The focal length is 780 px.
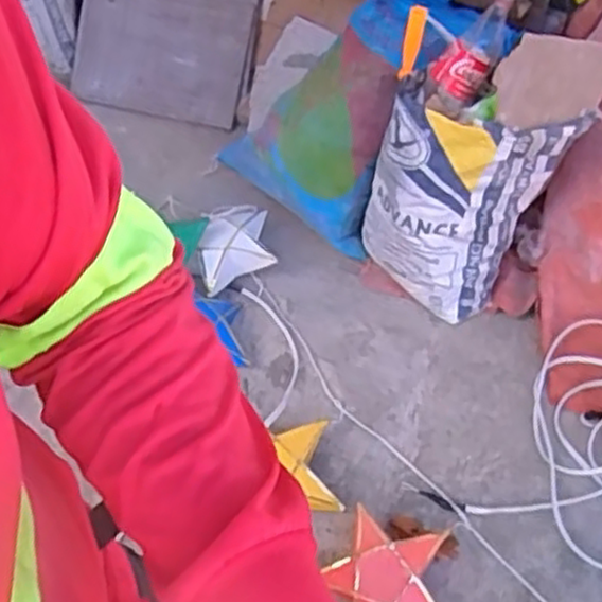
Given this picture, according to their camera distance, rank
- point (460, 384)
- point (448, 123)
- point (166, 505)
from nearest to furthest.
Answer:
point (166, 505) → point (448, 123) → point (460, 384)

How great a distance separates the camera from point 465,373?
1.684 meters

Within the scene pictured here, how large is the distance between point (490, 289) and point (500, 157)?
369 millimetres

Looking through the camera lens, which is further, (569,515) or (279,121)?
(279,121)

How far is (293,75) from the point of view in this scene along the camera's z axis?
6.737 ft

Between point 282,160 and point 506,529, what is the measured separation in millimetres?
933

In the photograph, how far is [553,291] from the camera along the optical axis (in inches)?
68.90

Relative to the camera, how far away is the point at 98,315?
34.9 cm

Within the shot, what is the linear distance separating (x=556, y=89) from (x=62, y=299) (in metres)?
1.343

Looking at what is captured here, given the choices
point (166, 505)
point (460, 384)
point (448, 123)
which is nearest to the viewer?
point (166, 505)

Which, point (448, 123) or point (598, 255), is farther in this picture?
point (598, 255)

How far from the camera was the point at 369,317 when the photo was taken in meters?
1.775

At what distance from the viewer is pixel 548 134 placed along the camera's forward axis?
148.9 cm

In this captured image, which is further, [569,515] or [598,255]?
[598,255]

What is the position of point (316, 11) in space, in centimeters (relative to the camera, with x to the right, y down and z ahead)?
(3.8, -74.0, 206.5)

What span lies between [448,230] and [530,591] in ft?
2.312

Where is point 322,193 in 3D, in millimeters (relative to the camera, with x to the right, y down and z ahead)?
(47, -236, 1754)

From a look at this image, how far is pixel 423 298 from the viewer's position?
1750 mm

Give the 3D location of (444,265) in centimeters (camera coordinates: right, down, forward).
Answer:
(29.8, -7.2, 164.7)

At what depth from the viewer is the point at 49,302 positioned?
12.81 inches

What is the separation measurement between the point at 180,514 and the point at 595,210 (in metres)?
1.569

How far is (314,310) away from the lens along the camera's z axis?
5.811 feet

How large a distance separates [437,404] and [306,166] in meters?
0.602
